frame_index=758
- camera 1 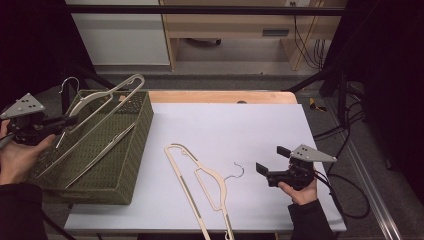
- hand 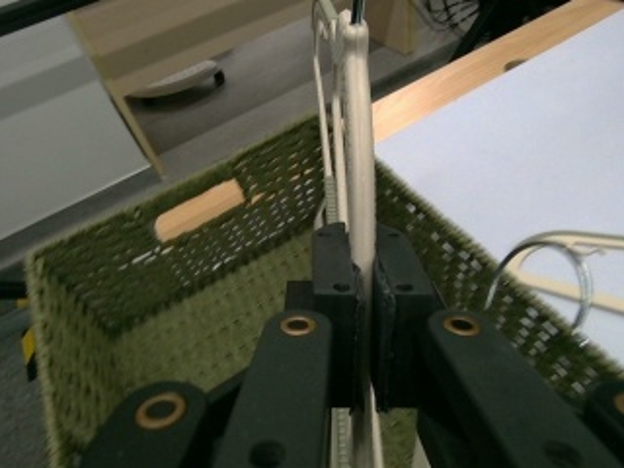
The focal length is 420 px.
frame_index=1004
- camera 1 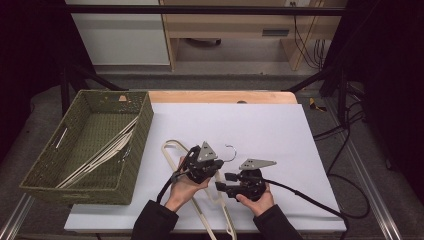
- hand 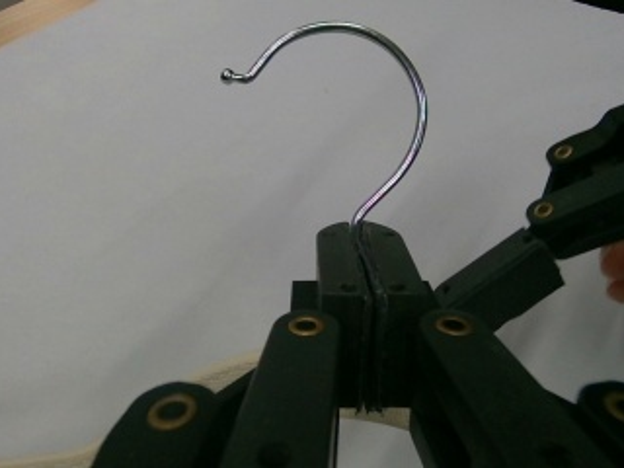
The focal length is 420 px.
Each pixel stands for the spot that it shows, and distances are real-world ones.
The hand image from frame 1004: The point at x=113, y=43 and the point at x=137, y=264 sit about 19.8 centimeters from each other.
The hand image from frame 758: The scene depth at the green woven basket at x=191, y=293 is 40.2 centimeters.
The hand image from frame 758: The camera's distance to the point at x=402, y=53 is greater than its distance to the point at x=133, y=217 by 151.5 centimeters.
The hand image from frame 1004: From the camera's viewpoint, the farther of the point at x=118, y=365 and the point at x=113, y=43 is the point at x=113, y=43.
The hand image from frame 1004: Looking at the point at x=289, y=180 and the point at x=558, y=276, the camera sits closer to the point at x=558, y=276.
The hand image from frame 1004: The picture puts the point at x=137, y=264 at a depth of 20.5 centimeters.
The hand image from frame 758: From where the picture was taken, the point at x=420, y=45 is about 185.9 centimeters away.
